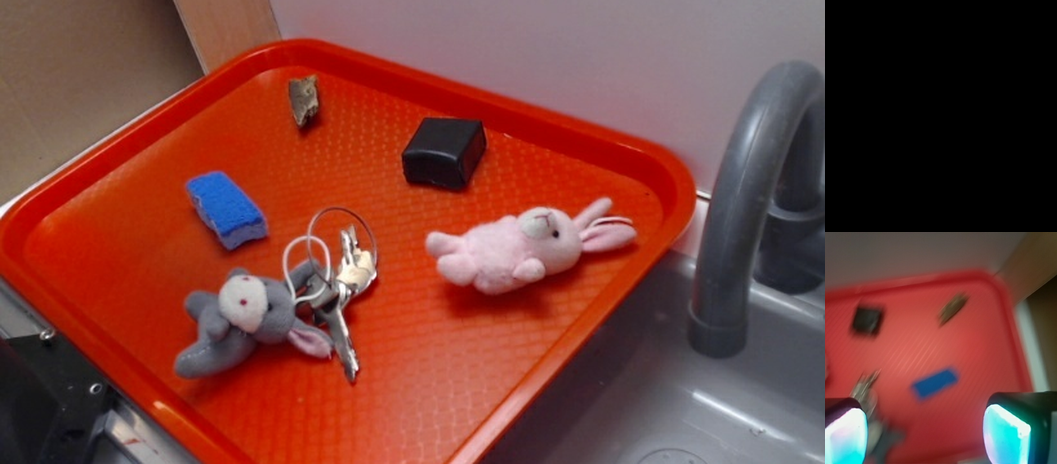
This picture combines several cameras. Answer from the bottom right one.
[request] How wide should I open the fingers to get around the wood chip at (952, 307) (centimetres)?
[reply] 2.3 cm
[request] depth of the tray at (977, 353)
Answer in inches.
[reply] 10.5 in
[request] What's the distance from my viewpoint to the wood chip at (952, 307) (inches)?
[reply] 10.6 in
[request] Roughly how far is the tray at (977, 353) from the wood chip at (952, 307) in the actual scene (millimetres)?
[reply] 88 mm
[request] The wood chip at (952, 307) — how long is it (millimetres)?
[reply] 65 mm
